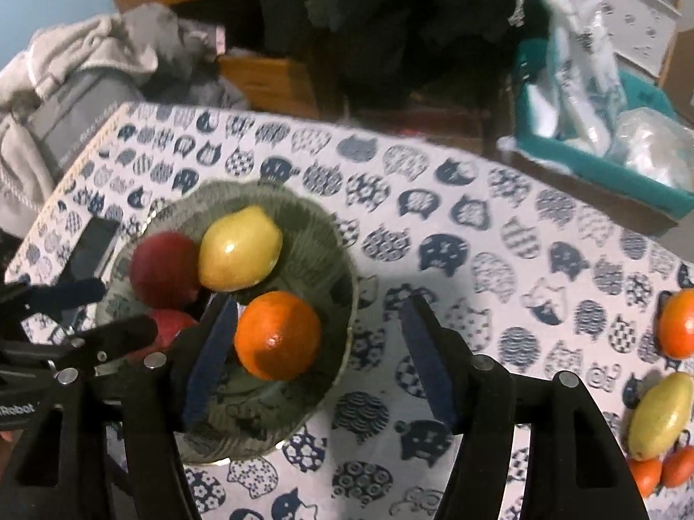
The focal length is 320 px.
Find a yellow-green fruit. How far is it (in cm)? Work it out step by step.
Pixel: (241, 247)
Edge pixels: (224, 217), (252, 285)
Size in pixels = sqrt((252 - 224)**2 + (285 - 217)**2) = 74 px
Physical size ~ 6.2 cm
Distance from the camera = focal length * physical size / size in pixels = 320 * 6.2 / 74 = 26.8 cm
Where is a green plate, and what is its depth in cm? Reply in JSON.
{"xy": [252, 414], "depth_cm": 21.5}
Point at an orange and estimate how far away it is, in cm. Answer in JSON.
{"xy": [278, 328], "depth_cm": 20.0}
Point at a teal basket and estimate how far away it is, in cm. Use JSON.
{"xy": [586, 169], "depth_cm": 29.6}
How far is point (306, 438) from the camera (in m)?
0.19
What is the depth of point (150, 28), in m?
0.58
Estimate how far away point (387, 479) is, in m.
0.15
